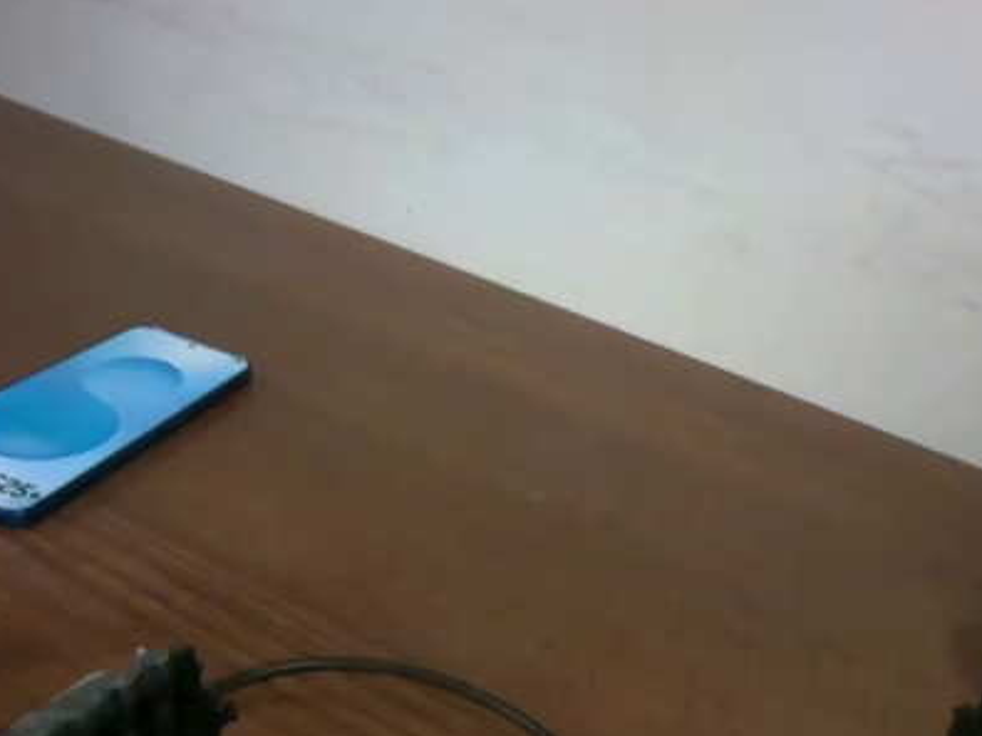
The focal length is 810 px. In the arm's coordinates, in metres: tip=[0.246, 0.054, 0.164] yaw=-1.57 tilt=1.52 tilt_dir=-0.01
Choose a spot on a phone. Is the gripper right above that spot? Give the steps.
Phone: at (6, 459)
Spot straight below the gripper: below the picture
Gap right in the picture ≈ -0.219 m
Gap up in the picture ≈ 0.215 m
Picture right, in the arm's axes = (cos(yaw), sin(yaw)) = (cos(-1.57), sin(-1.57)) = (0.001, -1.000)
Picture up, in the arm's axes = (-sin(yaw), cos(yaw)) = (1.000, 0.001)
Move = gap right · picture right + gap up · picture up = -0.219 · (0.001, -1.000) + 0.215 · (1.000, 0.001) = (0.215, 0.219) m
New position = tip + move = (0.246, 0.054) + (0.215, 0.219) = (0.461, 0.273) m
Length of the move = √(0.215² + 0.219²) = 0.307 m
Lined up (within 0.02 m)? 0.307 ≥ 0.02, so no
